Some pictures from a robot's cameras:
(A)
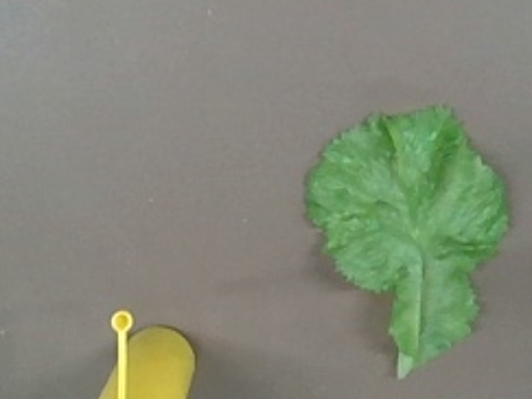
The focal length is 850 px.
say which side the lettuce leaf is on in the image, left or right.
right
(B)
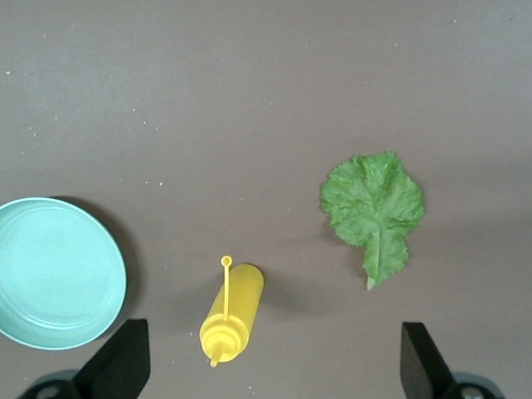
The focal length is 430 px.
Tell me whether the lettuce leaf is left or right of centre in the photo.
right
